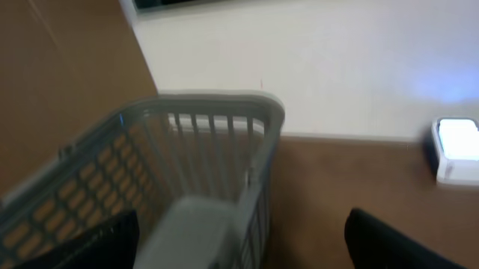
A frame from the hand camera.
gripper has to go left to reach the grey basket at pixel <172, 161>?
yes
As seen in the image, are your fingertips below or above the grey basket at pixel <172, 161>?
below
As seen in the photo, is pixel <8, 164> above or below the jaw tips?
above
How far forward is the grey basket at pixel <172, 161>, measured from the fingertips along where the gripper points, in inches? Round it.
13 in
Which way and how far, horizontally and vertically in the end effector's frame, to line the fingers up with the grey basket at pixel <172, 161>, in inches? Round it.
left 5 in, down 7 in
